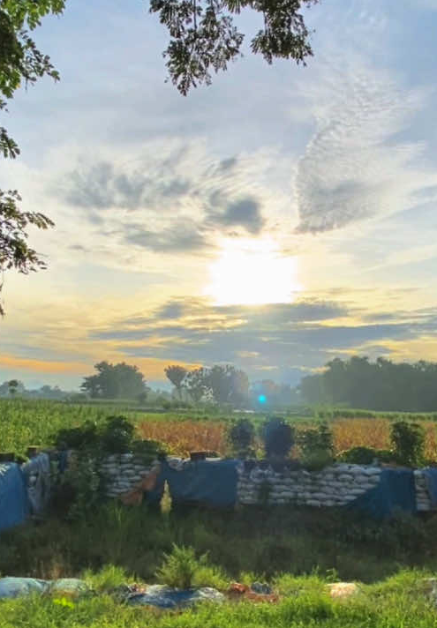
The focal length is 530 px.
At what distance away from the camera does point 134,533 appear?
719 centimetres

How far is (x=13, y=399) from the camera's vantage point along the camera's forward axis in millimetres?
21438

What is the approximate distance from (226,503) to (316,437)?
1866 mm

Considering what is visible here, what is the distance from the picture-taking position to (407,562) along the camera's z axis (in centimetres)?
643

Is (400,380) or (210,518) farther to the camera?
(400,380)

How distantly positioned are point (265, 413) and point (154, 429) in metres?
3.90

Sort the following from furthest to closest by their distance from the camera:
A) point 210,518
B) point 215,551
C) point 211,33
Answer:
1. point 210,518
2. point 215,551
3. point 211,33

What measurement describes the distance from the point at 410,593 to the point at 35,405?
17606 mm

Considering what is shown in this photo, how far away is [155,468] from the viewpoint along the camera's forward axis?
8.65 m

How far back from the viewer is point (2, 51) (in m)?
2.50

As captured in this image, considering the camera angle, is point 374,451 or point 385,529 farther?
point 374,451

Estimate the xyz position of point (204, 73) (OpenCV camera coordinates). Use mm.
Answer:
(-70, -1344, 3053)

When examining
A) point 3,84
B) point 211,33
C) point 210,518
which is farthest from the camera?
point 210,518

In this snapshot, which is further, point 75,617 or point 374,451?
point 374,451

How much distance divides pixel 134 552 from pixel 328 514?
319cm

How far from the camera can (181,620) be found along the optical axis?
10.3 ft

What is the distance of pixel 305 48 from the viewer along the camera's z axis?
2.96 m

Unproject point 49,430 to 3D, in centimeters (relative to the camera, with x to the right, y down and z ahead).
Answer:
(-334, 236, 1073)

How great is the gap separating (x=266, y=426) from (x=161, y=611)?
18.6 ft

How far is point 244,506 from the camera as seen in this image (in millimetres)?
8410

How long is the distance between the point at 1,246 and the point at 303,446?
23.2 feet

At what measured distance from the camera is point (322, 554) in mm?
6521

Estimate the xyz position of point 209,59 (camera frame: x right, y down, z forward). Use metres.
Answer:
(-0.04, -1.43, 3.08)
